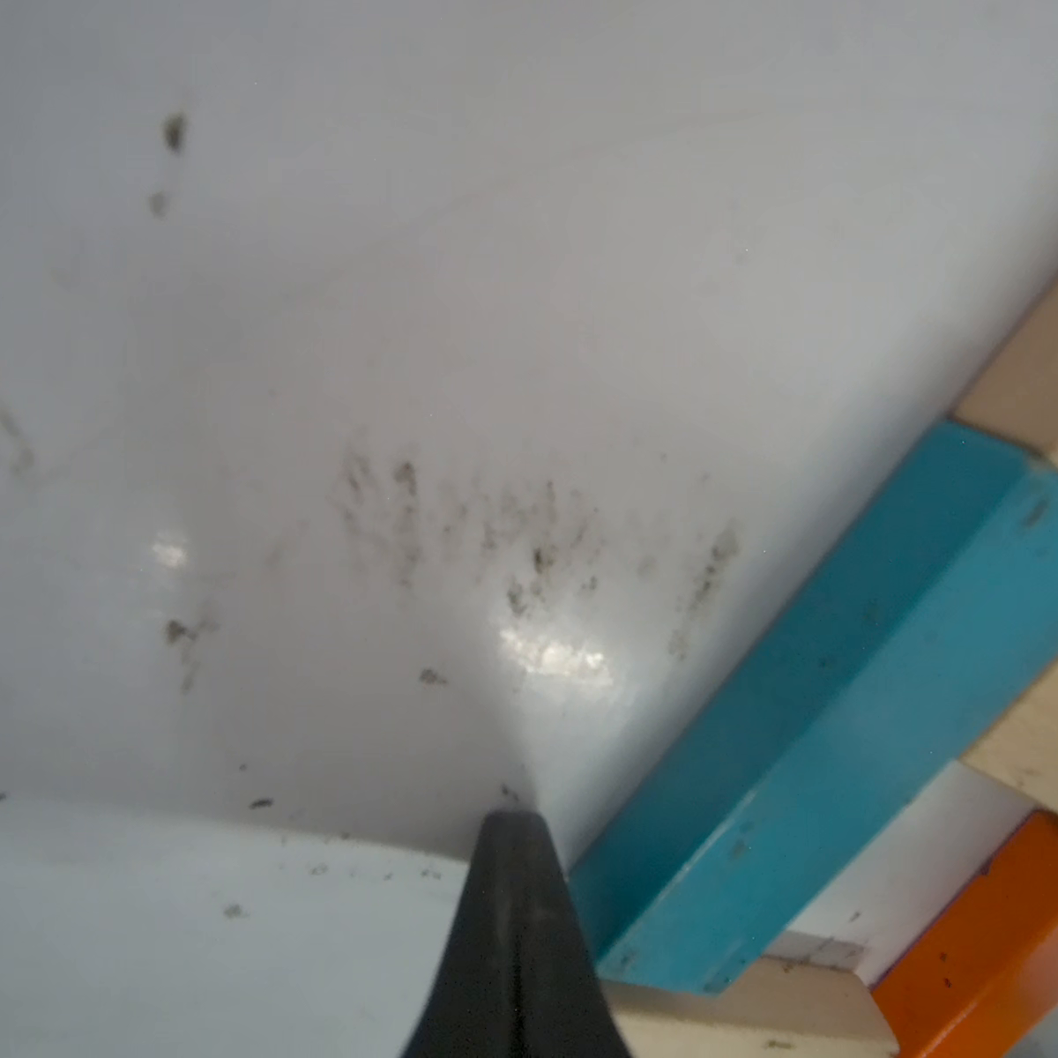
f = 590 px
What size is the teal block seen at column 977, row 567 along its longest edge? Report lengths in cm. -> 8.8 centimeters
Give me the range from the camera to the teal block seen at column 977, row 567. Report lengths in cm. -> 7.0 centimeters
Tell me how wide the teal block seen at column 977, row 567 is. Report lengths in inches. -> 1.2 inches
